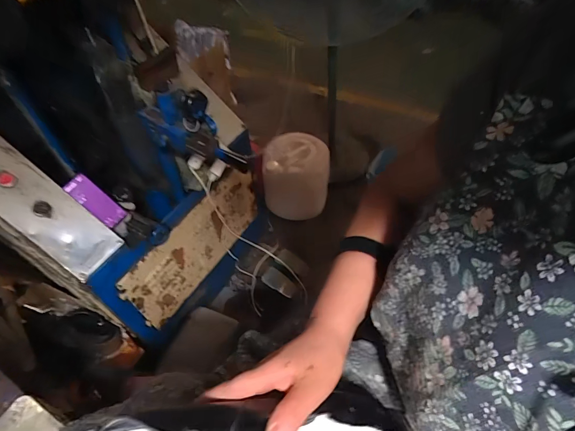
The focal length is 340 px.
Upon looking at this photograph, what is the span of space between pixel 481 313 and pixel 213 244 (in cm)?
103.6

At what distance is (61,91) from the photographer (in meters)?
0.824

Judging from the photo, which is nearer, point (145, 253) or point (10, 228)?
point (10, 228)

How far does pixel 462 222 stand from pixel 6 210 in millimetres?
868

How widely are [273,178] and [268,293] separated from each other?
483 millimetres

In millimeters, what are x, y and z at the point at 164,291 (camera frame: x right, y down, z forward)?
(-370, 228, 1022)

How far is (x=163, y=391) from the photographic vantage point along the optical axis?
1.416 feet

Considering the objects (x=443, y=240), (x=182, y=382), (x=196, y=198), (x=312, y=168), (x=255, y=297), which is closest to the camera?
(x=443, y=240)

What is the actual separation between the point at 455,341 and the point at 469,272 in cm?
5.0

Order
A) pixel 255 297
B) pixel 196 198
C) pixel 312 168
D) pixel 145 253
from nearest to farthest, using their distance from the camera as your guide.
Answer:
1. pixel 145 253
2. pixel 196 198
3. pixel 255 297
4. pixel 312 168

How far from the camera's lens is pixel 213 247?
1.186m

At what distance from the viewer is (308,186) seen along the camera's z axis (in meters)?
1.603

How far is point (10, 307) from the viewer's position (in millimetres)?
963

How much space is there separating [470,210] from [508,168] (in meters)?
0.038

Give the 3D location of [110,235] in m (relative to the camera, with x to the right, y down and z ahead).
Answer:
(-0.430, 0.049, 0.825)

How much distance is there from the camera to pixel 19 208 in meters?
0.733

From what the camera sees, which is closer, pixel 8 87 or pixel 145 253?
pixel 8 87

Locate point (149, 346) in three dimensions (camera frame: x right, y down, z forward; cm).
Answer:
(-45.9, 43.4, 112.6)

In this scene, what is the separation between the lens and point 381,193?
181.0cm

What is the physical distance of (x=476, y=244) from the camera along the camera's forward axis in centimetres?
23.6

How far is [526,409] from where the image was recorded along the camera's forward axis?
0.628 feet

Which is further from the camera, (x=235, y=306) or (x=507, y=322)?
(x=235, y=306)

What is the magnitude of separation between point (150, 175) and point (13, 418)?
0.594 metres
